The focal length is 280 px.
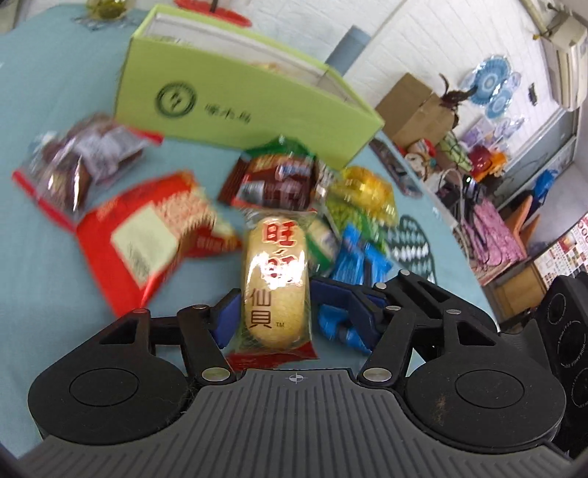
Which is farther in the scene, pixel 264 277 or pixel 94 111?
pixel 94 111

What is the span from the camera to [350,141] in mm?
313

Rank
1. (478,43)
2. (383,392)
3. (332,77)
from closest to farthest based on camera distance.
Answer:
(383,392) < (332,77) < (478,43)

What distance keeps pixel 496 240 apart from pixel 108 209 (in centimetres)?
163.4

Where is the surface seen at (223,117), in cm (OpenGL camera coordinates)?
(-6.9, 10.3, -22.9)

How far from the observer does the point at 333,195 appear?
0.875 feet

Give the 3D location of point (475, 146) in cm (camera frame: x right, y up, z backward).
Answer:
(105.8, 51.0, -135.1)

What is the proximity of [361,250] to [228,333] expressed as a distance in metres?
0.139

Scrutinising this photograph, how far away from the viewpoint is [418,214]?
449 millimetres

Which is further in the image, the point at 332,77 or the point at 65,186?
the point at 332,77

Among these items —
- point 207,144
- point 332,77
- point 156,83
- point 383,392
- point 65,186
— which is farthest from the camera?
point 332,77

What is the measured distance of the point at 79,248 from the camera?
0.420 feet

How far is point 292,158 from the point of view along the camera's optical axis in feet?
0.766

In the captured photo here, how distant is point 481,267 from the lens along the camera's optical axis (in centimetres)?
82.5

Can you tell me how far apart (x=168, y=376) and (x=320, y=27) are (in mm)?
829

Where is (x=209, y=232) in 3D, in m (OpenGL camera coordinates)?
(-0.052, -0.001, -0.152)

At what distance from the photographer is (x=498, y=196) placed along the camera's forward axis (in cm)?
222.8

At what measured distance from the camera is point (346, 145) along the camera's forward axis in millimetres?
317

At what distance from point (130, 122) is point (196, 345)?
0.209 meters

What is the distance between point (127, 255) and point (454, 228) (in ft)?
2.852

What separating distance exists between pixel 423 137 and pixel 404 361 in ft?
3.376

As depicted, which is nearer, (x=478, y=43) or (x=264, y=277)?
(x=264, y=277)

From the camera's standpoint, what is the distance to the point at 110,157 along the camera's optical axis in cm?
14.5
